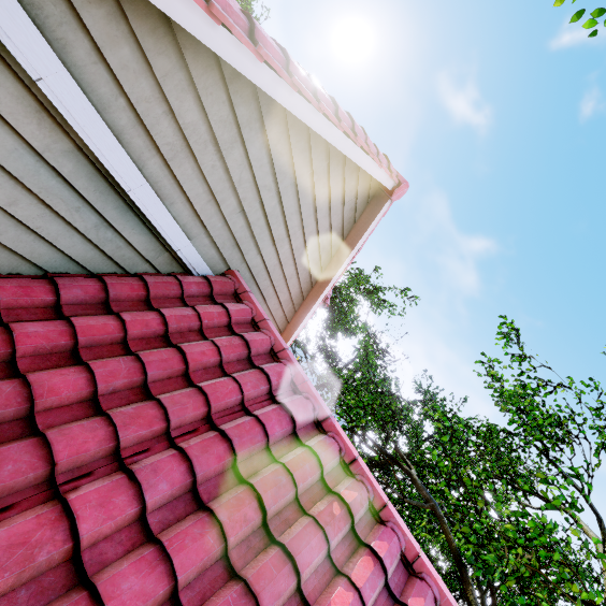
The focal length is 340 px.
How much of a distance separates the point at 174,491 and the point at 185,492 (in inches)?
4.4

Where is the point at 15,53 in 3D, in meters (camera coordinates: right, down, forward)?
(-1.66, -1.45, 2.12)

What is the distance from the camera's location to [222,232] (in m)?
4.36

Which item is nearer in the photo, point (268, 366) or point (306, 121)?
point (306, 121)

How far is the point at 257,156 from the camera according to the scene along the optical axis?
3.73 m

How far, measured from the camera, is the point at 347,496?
11.5 ft

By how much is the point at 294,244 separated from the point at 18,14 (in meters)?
3.81

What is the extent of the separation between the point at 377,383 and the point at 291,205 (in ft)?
23.1

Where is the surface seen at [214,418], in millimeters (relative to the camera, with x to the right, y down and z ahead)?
(-860, 1129, 3367)

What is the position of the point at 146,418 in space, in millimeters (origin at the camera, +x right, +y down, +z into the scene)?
(-1315, 978, 2942)

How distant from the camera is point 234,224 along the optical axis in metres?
4.35

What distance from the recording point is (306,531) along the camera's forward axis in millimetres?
3032

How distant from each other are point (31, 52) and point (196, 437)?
9.64 feet

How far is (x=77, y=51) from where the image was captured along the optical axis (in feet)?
7.55

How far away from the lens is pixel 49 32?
217 cm

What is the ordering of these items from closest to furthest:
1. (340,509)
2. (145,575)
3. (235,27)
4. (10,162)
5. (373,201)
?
1. (145,575)
2. (235,27)
3. (10,162)
4. (340,509)
5. (373,201)

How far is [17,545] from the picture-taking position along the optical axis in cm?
204

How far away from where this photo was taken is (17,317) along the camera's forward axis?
9.94 feet

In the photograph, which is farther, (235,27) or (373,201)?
(373,201)

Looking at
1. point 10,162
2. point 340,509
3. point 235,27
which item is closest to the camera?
point 235,27

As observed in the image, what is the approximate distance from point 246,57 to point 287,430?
3391 mm

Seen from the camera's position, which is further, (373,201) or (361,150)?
(373,201)

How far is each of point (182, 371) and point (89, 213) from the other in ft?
5.50
